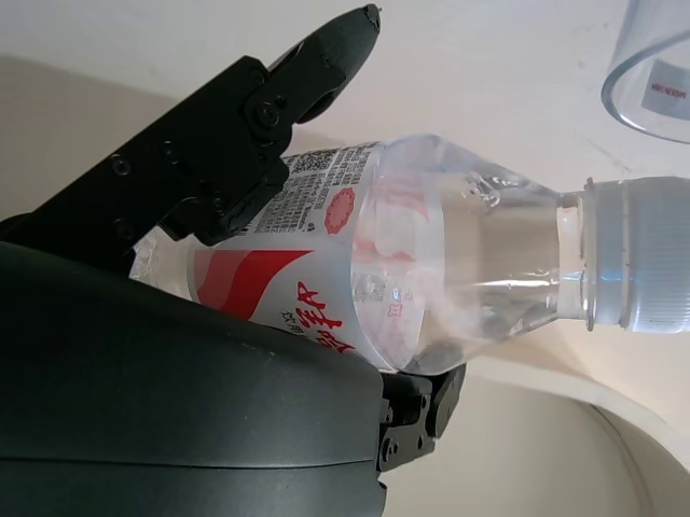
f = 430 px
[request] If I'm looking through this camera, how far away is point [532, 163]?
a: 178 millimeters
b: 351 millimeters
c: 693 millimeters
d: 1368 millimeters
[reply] b
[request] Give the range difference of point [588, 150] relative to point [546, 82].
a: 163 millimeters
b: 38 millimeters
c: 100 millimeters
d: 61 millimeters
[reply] d
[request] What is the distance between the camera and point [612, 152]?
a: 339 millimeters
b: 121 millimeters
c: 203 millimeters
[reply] a
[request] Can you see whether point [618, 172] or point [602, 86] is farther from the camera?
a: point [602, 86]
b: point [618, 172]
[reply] b
